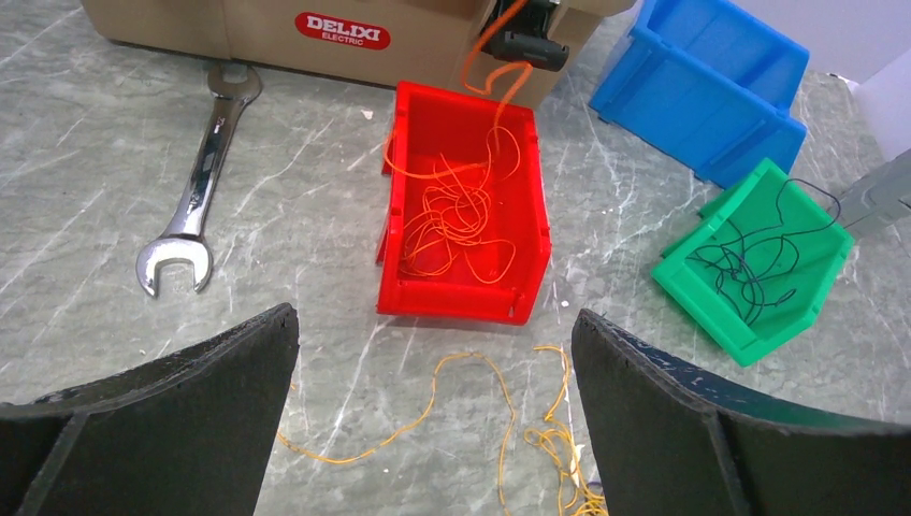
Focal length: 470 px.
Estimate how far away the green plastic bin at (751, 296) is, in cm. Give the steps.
True span ~ 16.1 cm
Opposite edges: (702, 208), (815, 320)
Span in the image = sqrt((815 - 702)**2 + (320 - 208)**2) = 159 px
Distance = focal length * true span / span in the image = 470 * 16.1 / 159 = 47.6 cm
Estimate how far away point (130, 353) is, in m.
0.31
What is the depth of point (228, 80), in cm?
41.1
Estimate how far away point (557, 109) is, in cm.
53.1
